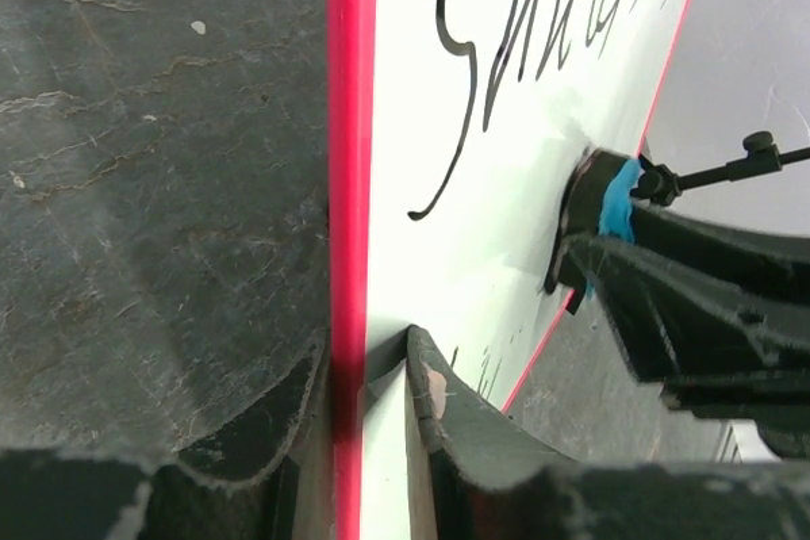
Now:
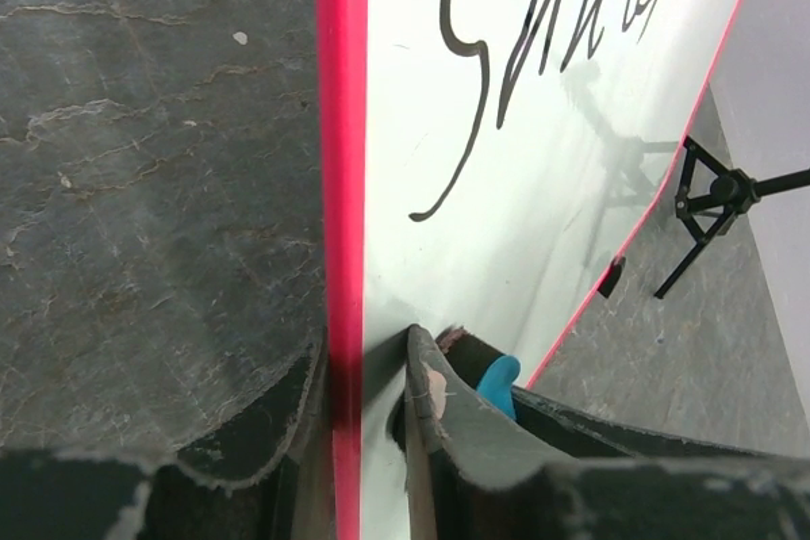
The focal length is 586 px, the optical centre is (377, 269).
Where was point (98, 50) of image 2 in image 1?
[48, 37]
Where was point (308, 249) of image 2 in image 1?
[273, 249]
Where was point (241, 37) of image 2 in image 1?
[199, 26]
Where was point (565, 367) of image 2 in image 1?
hidden
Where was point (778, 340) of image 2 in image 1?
hidden
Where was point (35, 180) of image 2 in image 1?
out of view
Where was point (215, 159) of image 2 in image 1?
[177, 155]
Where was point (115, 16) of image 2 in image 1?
[66, 0]
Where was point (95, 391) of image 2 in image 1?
[60, 408]
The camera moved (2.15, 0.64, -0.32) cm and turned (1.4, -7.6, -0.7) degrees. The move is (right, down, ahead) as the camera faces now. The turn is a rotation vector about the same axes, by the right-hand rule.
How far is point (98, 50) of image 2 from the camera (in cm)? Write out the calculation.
Same point in image 1: (48, 37)
Lens distortion: small
Without the rotation = (48, 37) rotated by (-1.4, 7.6, 0.7) degrees = (149, 64)
Shift in x = 149 - 98 = 51 px
Pixels from centre = 149 - 377 = -228 px
Depth = (focal length · move right - pixels from centre · move ahead) / shift = (586 · 2.15 - (-228) · (-0.32)) / 51 = (1259.9 - 72.96) / 51 = 1186.94 / 51 = 23.3 cm
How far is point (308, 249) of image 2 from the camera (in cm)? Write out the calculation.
Same point in image 1: (273, 249)
Lens distortion: small
Without the rotation = (273, 249) rotated by (-1.4, 7.6, 0.7) degrees = (352, 263)
Shift in x = 352 - 308 = 44 px
Pixels from centre = 352 - 377 = -25 px
Depth = (focal length · move right - pixels from centre · move ahead) / shift = (586 · 2.15 - (-25) · (-0.32)) / 44 = (1259.9 - 8) / 44 = 1251.9 / 44 = 28.5 cm
